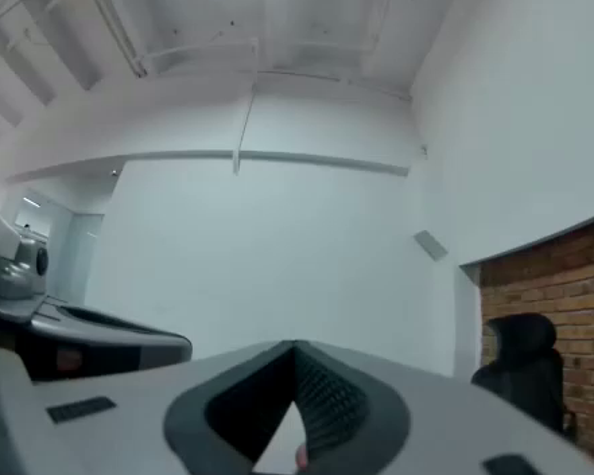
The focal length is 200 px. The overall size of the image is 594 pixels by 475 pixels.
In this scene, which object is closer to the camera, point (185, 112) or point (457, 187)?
point (457, 187)

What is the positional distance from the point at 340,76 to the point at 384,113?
536 millimetres

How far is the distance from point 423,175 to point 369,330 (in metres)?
1.01

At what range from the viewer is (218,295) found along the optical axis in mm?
1061

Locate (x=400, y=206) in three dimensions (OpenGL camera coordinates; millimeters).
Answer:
(688, 205, -1255)

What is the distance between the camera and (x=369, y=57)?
1.35 metres

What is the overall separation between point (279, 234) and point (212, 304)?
54.9cm

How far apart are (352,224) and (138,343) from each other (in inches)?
47.38

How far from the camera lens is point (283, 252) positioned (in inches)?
44.97

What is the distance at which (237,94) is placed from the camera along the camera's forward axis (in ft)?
4.69

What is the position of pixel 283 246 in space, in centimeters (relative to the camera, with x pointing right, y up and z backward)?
(-7.7, -5.4, -115.1)

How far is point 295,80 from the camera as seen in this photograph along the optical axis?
1.51 m

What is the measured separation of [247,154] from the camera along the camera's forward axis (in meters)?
1.29

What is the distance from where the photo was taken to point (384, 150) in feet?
4.29

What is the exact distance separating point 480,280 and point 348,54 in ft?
6.73

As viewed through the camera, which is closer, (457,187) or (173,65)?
(457,187)

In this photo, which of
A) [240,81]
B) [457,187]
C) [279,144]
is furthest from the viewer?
[240,81]

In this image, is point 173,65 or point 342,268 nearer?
point 342,268

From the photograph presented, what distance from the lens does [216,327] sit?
1010 millimetres

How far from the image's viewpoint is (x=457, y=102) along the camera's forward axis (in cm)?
94.5

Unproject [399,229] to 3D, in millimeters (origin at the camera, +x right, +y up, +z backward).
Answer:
(648, 51, -1206)

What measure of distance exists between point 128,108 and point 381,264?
99.66 inches

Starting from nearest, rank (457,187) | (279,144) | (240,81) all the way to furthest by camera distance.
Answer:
(457,187) < (279,144) < (240,81)
